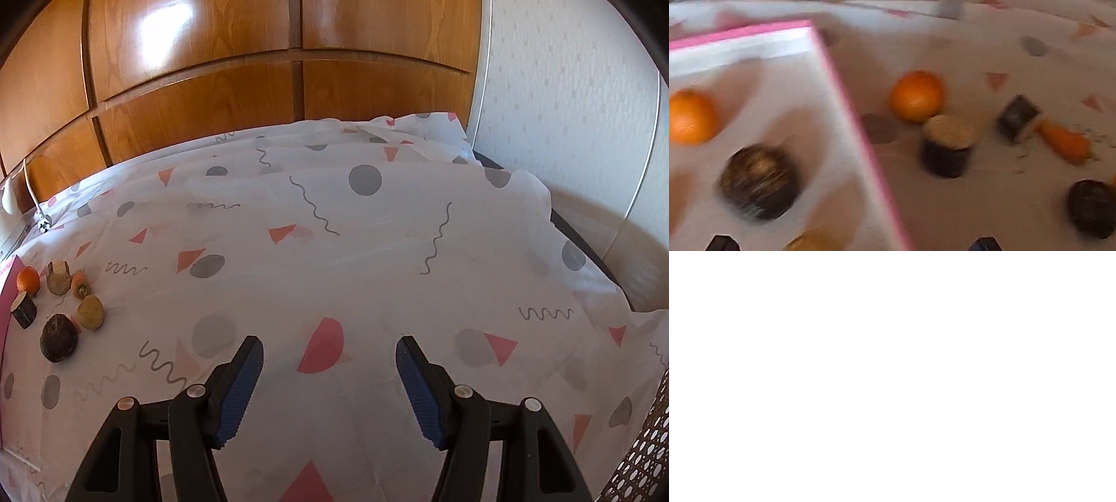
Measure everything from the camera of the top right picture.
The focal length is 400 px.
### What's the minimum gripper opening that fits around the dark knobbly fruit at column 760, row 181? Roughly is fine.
Best guess: 5 cm.

